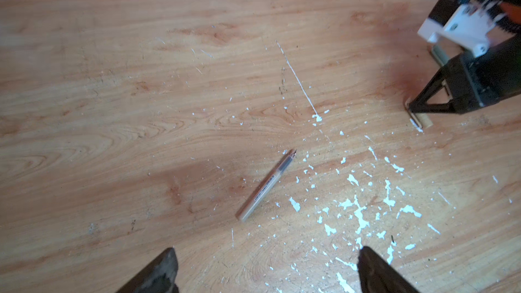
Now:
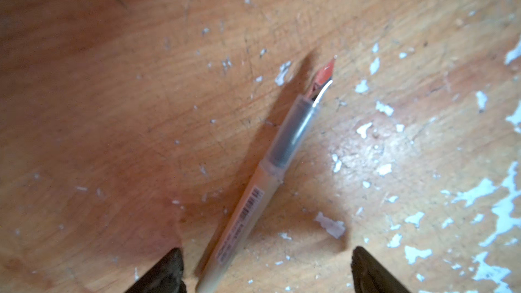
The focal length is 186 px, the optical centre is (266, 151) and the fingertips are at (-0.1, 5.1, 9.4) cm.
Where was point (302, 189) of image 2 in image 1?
[286, 186]
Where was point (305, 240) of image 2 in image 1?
[285, 208]
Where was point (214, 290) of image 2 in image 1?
[242, 226]
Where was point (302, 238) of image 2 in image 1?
[283, 207]
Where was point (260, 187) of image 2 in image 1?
[274, 175]
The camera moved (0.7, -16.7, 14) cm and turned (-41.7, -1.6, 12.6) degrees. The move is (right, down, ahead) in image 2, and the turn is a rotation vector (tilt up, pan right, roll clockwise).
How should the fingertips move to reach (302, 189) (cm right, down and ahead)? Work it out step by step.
In image 1: (286, 186)
Lens distortion: small
With the camera's turn undone = (286, 186) rotated by (41.7, 1.6, -12.6) degrees = (286, 33)
Disparity in y = 33 - 189 = -156 px
Pixels from centre = 33 - 151 = -118 px
Depth = (focal length * move down - pixels from centre * move ahead) / disparity = (186 * (-16.7) - (-118) * 14) / (-156) = (-3106.2 - (-1652)) / (-156) = -1454.2 / (-156) = 9.3 cm
Right of the camera = (x - centre x) * depth / focal length = (302 - 266) * 9.3 / 186 = 1.8 cm
Down from the camera = (y - centre y) * depth / focal length = (189 - 151) * 9.3 / 186 = 1.9 cm
Offset = (right, down, depth) - fingertips = (1.8, 1.9, 9.3) - (-0.1, 5.1, 9.4) = (1.9, -3.2, -0.1) cm
If I closed now, would that point be between the fingertips? no
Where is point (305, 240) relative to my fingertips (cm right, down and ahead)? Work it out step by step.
In image 1: (285, 208)
Lens distortion: small
With the camera's turn undone = (285, 208) rotated by (41.7, 1.6, -12.6) degrees = (288, 60)
Disparity in y = 60 - 240 = -180 px
Pixels from centre = 60 - 151 = -91 px
Depth = (focal length * move down - pixels from centre * move ahead) / disparity = (186 * (-16.7) - (-91) * 14) / (-180) = (-3106.2 - (-1274)) / (-180) = -1832.2 / (-180) = 10.2 cm
Right of the camera: about 2.2 cm
Down from the camera: about 4.6 cm
Offset = (right, down, depth) - fingertips = (2.2, 4.6, 10.2) - (-0.1, 5.1, 9.4) = (2.3, -0.5, 0.8) cm
If I closed now, would that point be between the fingertips? maybe
